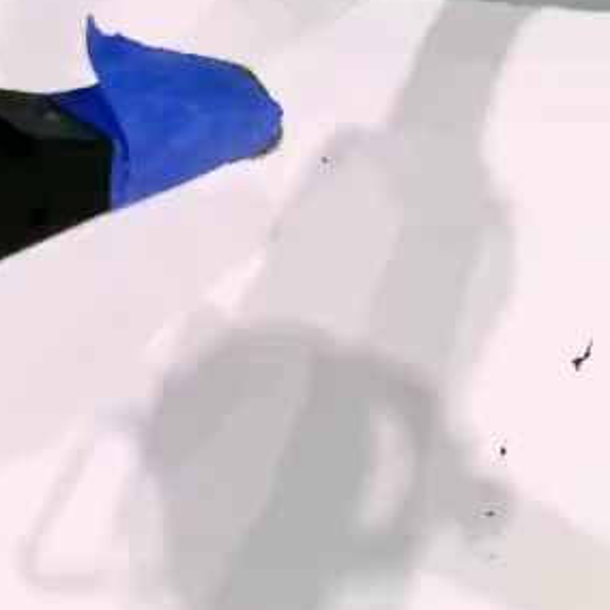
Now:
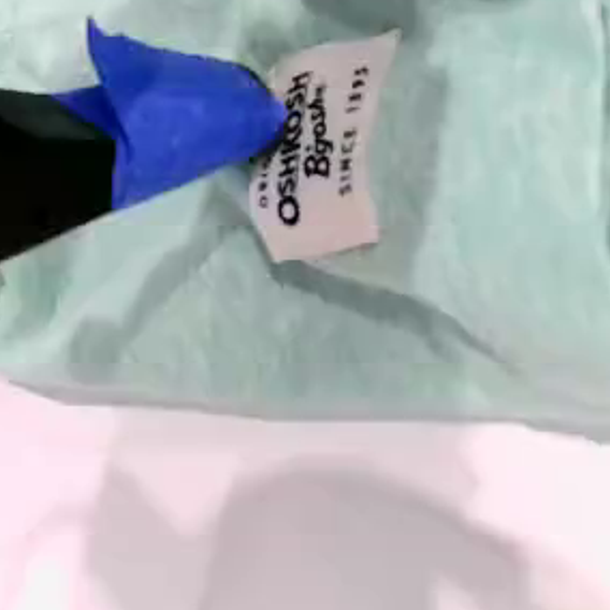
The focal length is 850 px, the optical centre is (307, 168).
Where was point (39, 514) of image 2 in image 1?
[265, 56]
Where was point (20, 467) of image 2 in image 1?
[246, 22]
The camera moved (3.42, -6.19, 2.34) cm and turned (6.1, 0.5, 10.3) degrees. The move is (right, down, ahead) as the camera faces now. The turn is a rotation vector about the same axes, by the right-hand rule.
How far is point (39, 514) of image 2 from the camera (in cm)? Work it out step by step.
Same point in image 1: (265, 56)
Lens distortion: small
Without the rotation = (265, 56) rotated by (-6.1, -0.5, -10.3) degrees = (247, 156)
Shift in y = 156 − 514 = -358 px
Pixels from centre = 156 − 168 = -12 px
Depth = (focal length × move down − pixels from centre × move ahead) ÷ shift = (850 × (-6.19) − (-12) × 2.34) ÷ (-358) = (-5261.5 − (-28.08)) ÷ (-358) = -5233.42 ÷ (-358) = 14.6 cm
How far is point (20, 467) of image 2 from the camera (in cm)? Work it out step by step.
Same point in image 1: (246, 22)
Lens distortion: small
Without the rotation = (246, 22) rotated by (-6.1, -0.5, -10.3) degrees = (223, 127)
Shift in y = 127 − 467 = -340 px
Pixels from centre = 127 − 168 = -41 px
Depth = (focal length × move down − pixels from centre × move ahead) ÷ shift = (850 × (-6.19) − (-41) × 2.34) ÷ (-340) = (-5261.5 − (-95.94)) ÷ (-340) = -5165.56 ÷ (-340) = 15.2 cm
